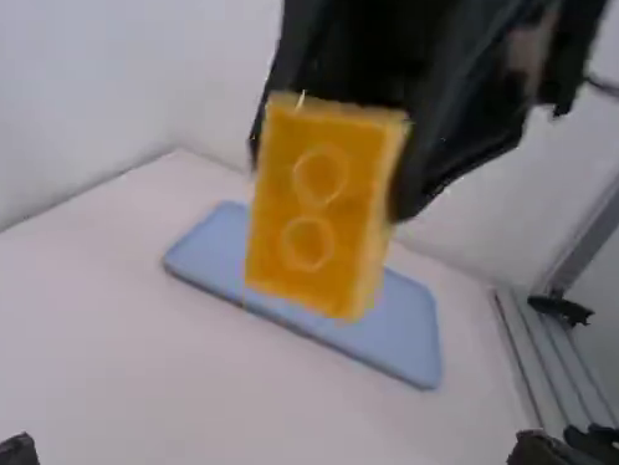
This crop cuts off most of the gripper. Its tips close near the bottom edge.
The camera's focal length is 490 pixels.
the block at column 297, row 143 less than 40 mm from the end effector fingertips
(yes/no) no
